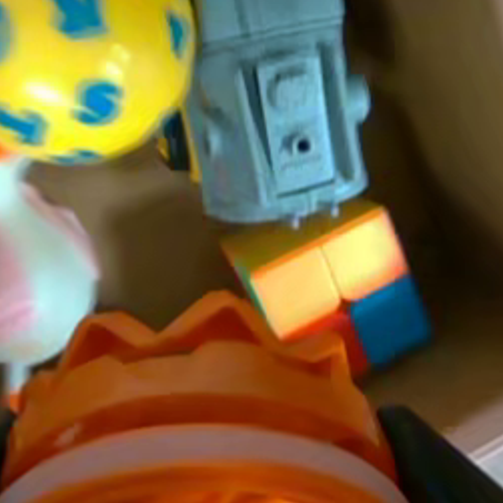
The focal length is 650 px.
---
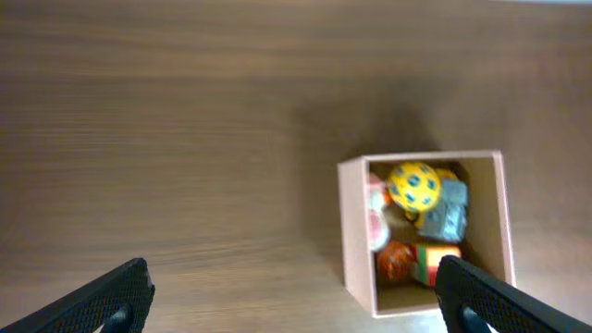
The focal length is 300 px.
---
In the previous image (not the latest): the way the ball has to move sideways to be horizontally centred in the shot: right.
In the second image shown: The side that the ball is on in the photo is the right.
